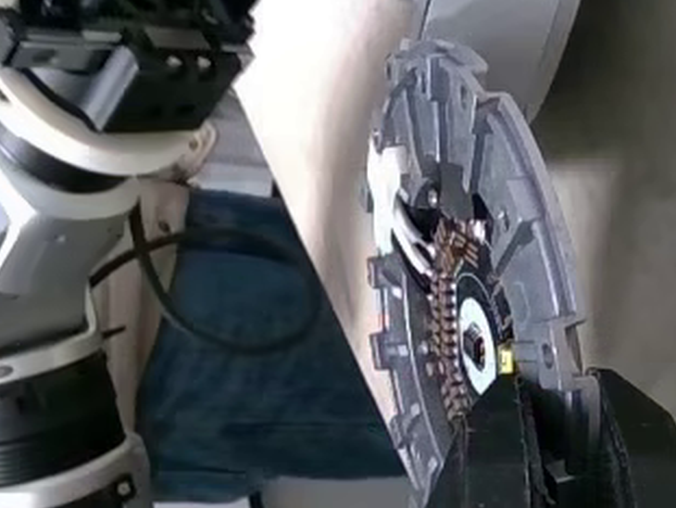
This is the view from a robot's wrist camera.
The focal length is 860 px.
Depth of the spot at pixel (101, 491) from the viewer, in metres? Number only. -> 0.333
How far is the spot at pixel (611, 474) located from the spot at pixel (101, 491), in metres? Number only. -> 0.289
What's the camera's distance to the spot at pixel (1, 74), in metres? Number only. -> 0.239
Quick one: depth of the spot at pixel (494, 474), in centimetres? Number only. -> 7.4
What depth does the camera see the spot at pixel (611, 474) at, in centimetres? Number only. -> 7.6
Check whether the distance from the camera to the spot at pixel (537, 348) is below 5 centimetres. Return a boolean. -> False
